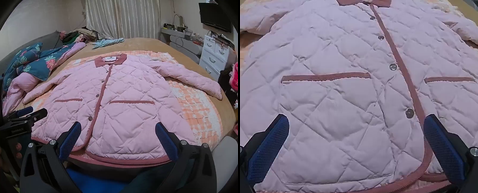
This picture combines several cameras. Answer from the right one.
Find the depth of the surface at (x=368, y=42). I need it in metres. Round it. 0.33 m
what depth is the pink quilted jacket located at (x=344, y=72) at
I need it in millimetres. 259 mm
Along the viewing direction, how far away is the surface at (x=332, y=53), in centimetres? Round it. 29 cm
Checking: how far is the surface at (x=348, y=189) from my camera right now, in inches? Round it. 7 in
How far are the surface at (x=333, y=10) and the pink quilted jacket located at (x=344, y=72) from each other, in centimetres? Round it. 25 cm
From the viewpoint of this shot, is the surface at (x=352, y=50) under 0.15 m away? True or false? false
